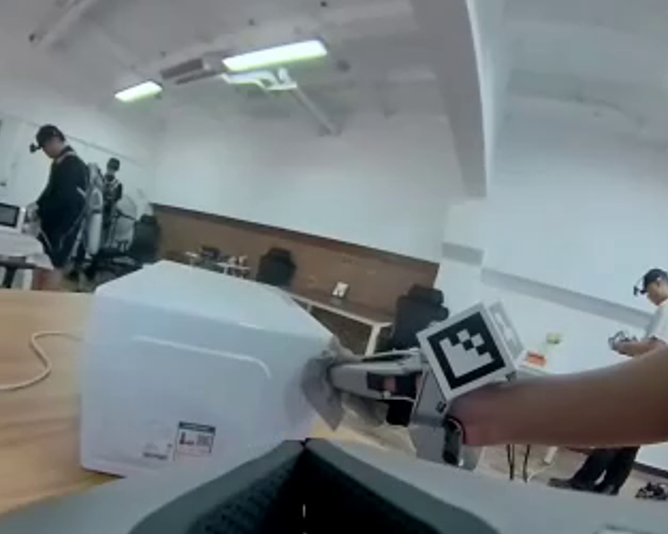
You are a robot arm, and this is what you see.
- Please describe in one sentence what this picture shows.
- A hand-held gripper bearing a black-and-white square marker presses a grey cloth against a white, box-like object on a wooden surface, while people wearing dark caps stand in the room behind.
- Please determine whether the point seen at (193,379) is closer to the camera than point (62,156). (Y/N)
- Y
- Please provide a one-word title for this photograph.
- Workshop
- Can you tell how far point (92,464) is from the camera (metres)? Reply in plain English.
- Point (92,464) sits about 0.31 metres away.
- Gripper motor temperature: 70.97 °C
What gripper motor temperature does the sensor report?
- 70.97 °C
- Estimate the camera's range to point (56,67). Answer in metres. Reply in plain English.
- 3.91 metres or so.
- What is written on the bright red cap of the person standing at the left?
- The cap is black, not red.
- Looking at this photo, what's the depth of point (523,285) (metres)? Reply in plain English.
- I'd estimate 3.06 metres.
